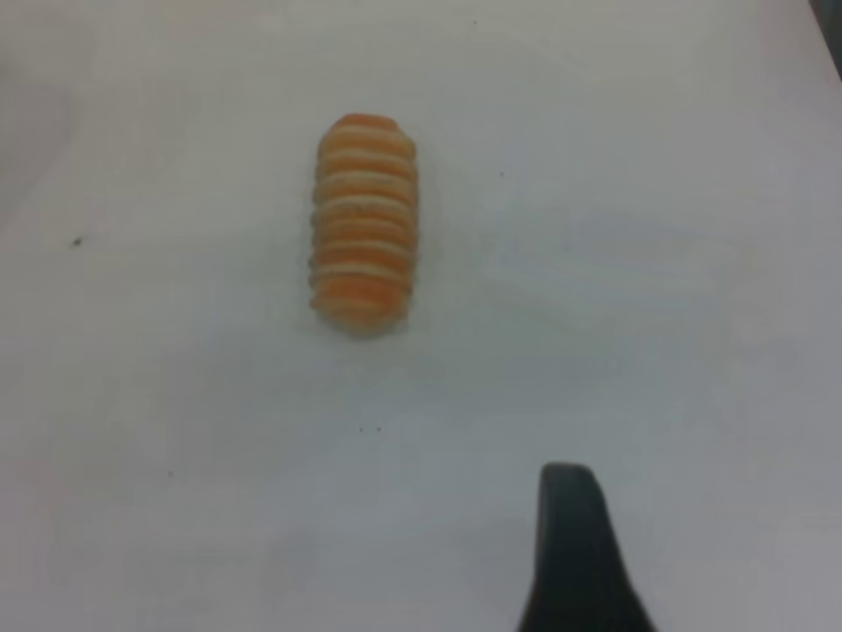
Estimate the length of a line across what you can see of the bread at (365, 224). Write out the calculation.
Physical size ≈ 6.0 cm
Opposite edges: (313, 222), (416, 226)
Apparent size = √((416 − 313)² + (226 − 222)²) = 103 px
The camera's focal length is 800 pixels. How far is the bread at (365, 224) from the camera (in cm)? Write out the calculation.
Depth = focal length × physical size / apparent size = 800 × 6.0 / 103 = 46.6 cm
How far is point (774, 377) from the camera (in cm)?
45.0
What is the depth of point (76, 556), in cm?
42.1
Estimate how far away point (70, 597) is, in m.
0.41
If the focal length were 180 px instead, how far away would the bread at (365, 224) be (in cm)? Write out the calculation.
Depth = focal length × physical size / apparent size = 180 × 6.0 / 103 = 10.5 cm
